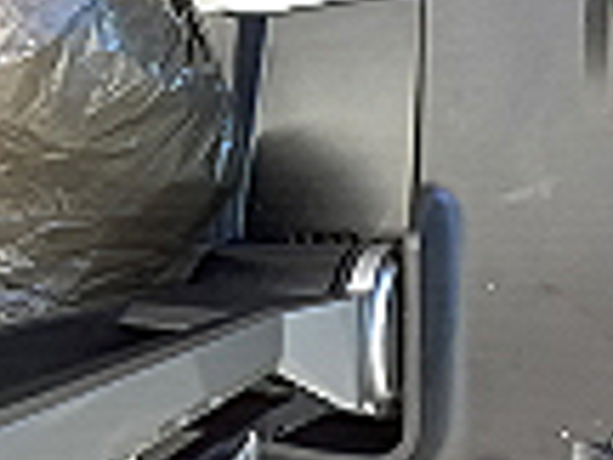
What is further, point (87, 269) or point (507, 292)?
point (507, 292)

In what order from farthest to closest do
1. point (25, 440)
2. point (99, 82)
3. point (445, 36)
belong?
point (445, 36) > point (99, 82) > point (25, 440)

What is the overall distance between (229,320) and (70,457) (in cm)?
8.2

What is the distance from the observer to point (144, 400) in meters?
0.199

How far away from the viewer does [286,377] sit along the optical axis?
0.944 feet

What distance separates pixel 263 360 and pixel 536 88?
11.07 inches

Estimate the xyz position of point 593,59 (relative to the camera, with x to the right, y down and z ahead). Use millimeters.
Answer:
(208, -124, 356)

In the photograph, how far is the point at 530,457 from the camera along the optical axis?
0.353 metres

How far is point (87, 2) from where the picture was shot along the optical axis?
0.259 meters

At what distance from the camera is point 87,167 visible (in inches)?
10.96

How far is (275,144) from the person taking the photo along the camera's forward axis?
0.454m

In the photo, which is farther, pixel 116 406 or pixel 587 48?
pixel 587 48

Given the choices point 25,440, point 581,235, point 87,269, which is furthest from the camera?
point 581,235

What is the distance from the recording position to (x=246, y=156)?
0.478 meters

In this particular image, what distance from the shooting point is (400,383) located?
36.0 centimetres

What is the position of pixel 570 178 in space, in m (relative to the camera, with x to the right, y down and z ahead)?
(0.191, -0.037, 0.357)

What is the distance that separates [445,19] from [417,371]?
275 millimetres

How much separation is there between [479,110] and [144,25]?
242 mm

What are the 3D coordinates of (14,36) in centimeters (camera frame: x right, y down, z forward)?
(-13.3, -8.8, 24.3)

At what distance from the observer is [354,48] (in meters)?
0.437

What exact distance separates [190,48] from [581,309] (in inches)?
12.52

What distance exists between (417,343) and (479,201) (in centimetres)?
11.5

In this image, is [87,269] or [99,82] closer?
[99,82]
